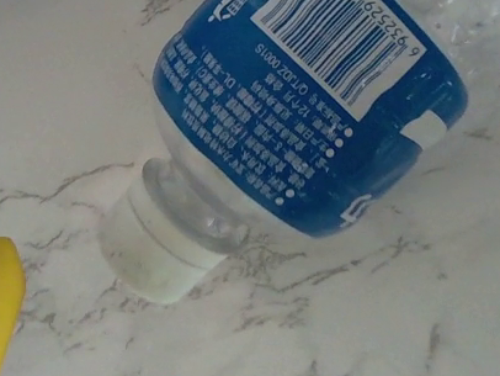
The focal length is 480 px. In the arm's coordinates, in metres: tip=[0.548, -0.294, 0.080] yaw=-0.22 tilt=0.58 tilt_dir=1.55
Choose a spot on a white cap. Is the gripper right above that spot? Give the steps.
White cap: at (157, 253)
Spot straight below the gripper: (291, 218)
Error right in the picture ≈ -0.027 m
Error up in the picture ≈ -0.002 m
Picture right, in the arm's axes = (cos(yaw), sin(yaw)) = (cos(-0.22), sin(-0.22)) = (0.976, -0.218)
Picture up, in the arm's axes = (-sin(yaw), cos(yaw)) = (0.218, 0.976)
Move = error right * picture right + error up * picture up = -0.027 * (0.976, -0.218) + (-0.002) * (0.218, 0.976) = (-0.027, 0.004) m
Target = tip + move = (0.548, -0.294) + (-0.027, 0.004) = (0.521, -0.290) m
Distance to move = sqrt((-0.027)^2 + 0.004^2) = 0.027 m
Lined up (within 0.02 m)? 0.027 >= 0.02, so no
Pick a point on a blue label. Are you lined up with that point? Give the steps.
Blue label: at (312, 94)
Spot straight below the gripper: (291, 218)
Error right in the picture ≈ 0.009 m
Error up in the picture ≈ 0.033 m
Picture right, in the arm's axes = (cos(yaw), sin(yaw)) = (cos(-0.22), sin(-0.22)) = (0.976, -0.218)
Picture up, in the arm's axes = (-sin(yaw), cos(yaw)) = (0.218, 0.976)
Move = error right * picture right + error up * picture up = 0.009 * (0.976, -0.218) + 0.033 * (0.218, 0.976) = (0.016, 0.030) m
Target = tip + move = (0.548, -0.294) + (0.016, 0.030) = (0.564, -0.264) m
Distance to move = sqrt(0.016^2 + 0.030^2) = 0.034 m
Lined up (within 0.02 m)? 0.034 >= 0.02, so no
